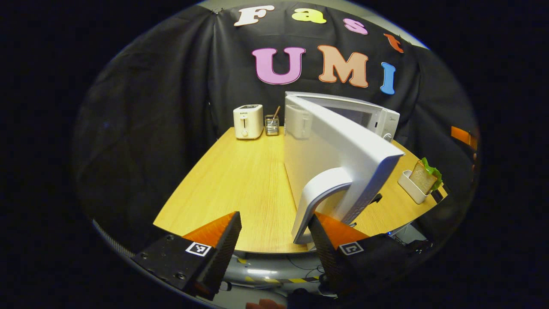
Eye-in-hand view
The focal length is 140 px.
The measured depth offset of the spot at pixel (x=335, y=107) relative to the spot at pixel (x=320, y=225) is 23.8 centimetres.
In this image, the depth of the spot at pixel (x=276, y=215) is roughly 27.7 centimetres.
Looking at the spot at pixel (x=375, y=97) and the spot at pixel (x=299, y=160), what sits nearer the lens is the spot at pixel (x=299, y=160).
